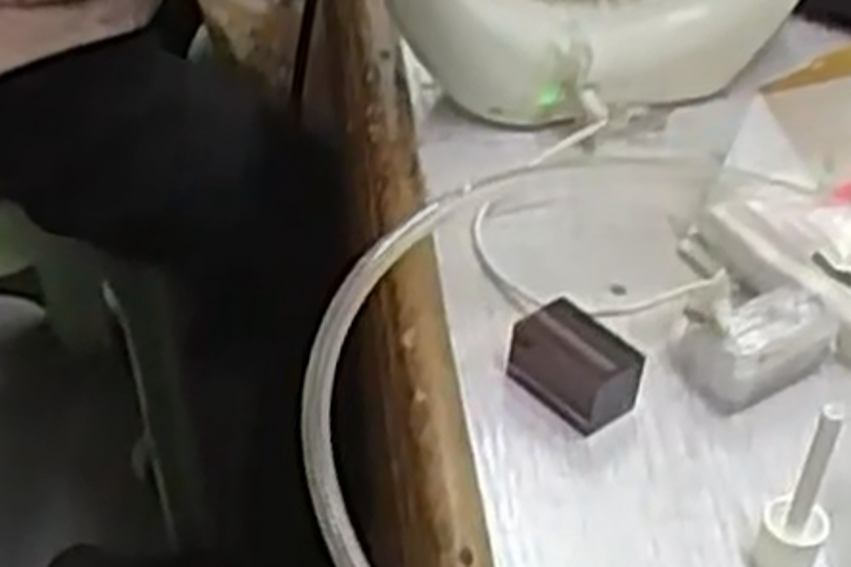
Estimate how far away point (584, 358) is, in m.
0.492
